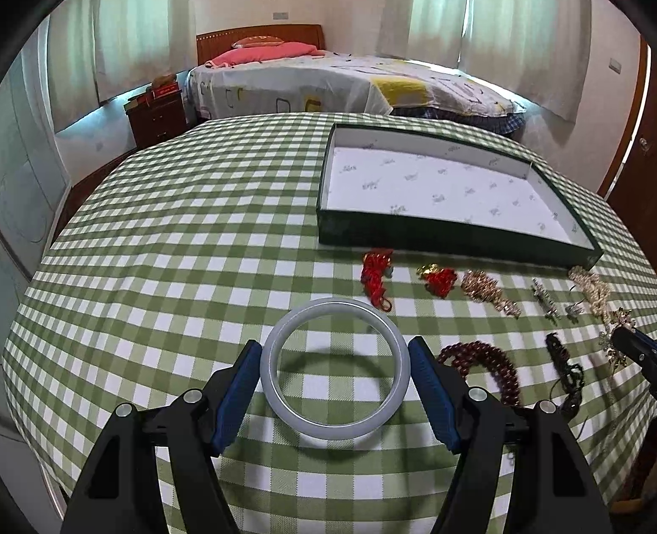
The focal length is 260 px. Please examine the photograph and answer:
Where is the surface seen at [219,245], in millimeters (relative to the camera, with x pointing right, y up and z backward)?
(-93, 19, -209)

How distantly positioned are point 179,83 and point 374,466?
98.48 inches

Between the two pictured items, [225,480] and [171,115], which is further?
[171,115]

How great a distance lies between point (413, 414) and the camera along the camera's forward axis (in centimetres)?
12.2

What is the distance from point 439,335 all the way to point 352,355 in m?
0.060

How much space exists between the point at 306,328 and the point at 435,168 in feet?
0.901

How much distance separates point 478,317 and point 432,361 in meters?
0.103

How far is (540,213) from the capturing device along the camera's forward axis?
262 millimetres

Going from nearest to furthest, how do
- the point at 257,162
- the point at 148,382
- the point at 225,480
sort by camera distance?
the point at 225,480 < the point at 148,382 < the point at 257,162

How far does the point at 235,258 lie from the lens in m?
0.199

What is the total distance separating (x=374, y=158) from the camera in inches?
12.34

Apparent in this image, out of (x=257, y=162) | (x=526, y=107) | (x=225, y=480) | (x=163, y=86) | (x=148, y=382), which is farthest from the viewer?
(x=163, y=86)

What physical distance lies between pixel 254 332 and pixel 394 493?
0.127 meters

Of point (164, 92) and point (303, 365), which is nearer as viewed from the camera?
point (303, 365)

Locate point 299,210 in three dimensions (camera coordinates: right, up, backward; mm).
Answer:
(-27, 53, -239)

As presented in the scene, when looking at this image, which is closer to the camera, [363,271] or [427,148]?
[363,271]

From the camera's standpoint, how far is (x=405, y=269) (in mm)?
192

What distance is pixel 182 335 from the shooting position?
0.152 meters

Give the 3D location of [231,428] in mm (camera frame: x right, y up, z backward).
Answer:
(-31, -50, -66)

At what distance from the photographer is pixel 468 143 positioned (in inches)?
12.20

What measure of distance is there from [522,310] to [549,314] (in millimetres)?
32

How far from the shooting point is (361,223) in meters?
0.186

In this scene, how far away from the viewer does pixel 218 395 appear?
71mm
